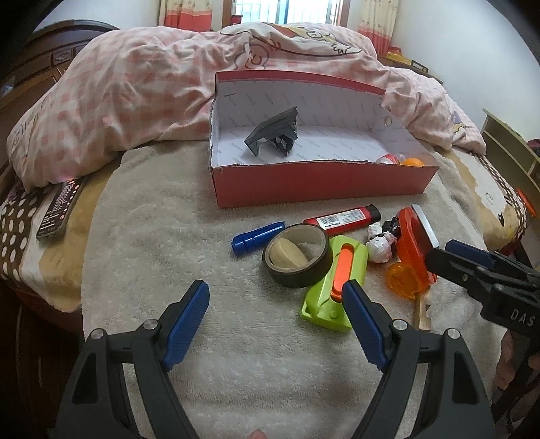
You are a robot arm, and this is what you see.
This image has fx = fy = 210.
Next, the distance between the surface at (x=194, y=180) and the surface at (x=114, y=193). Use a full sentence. Measured point to point, the surface at (x=194, y=180) and the surface at (x=114, y=193) are 11.1 centimeters apart.
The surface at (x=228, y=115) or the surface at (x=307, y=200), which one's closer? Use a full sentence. Of the surface at (x=307, y=200) and the surface at (x=228, y=115), the shallower in depth is the surface at (x=307, y=200).
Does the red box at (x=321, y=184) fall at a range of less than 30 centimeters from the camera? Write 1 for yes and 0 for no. 1
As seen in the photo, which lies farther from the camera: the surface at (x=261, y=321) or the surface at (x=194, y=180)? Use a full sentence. Of the surface at (x=261, y=321) and the surface at (x=194, y=180), the camera is farther from the surface at (x=194, y=180).
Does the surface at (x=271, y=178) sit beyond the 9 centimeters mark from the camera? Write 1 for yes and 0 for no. 1
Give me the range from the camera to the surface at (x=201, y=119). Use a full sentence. From the lens, the surface at (x=201, y=119) is about 25.8 centimeters away.
